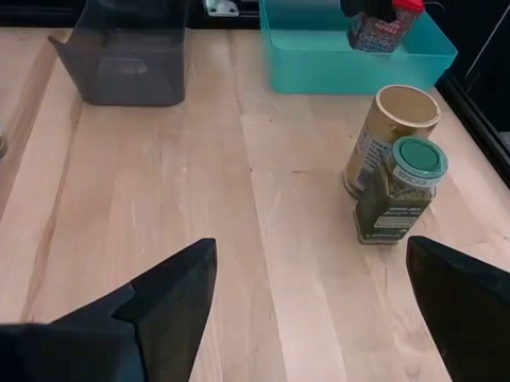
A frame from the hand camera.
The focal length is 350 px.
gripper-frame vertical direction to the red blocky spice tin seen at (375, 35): Up
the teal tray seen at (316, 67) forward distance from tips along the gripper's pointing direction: 37.1 cm
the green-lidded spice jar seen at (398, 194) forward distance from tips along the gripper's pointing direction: 16.0 cm
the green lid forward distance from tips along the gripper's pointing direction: 16.1 cm
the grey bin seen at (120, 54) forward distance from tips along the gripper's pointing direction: 29.4 cm
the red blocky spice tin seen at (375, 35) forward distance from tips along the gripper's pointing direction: 37.8 cm
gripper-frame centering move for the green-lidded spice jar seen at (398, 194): Right: 8.6 cm and down: 4.2 cm
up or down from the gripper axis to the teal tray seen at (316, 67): Up
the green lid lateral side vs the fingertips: Right
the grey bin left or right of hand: Left
